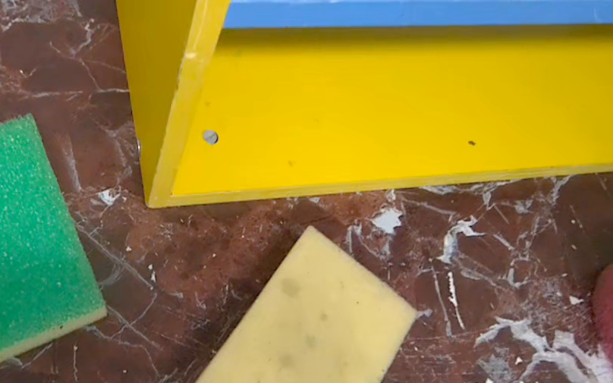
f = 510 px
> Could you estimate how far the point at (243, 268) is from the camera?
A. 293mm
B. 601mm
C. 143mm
A
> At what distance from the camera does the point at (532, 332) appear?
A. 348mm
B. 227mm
A
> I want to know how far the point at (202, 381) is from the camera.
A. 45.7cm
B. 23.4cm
B
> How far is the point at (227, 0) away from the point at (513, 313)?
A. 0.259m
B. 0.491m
A
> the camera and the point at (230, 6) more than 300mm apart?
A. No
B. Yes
A
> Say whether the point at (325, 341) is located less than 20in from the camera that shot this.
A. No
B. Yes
B
